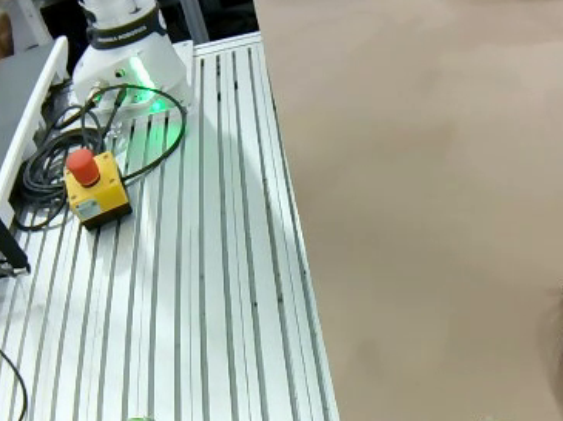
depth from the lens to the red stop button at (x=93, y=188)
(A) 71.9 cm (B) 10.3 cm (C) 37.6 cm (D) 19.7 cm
(A) 71.9 cm
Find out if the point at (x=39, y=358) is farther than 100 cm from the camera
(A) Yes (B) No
(B) No
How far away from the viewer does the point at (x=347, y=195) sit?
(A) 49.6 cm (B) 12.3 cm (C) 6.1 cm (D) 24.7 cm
(A) 49.6 cm
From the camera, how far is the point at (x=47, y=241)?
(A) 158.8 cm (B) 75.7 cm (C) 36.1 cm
(B) 75.7 cm
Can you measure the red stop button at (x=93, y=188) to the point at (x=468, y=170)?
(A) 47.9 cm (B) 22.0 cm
(A) 47.9 cm
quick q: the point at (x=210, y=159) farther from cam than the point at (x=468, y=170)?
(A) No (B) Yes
(B) Yes
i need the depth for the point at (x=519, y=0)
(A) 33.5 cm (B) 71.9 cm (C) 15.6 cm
(B) 71.9 cm
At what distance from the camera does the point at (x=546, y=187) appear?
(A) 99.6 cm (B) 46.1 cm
(B) 46.1 cm
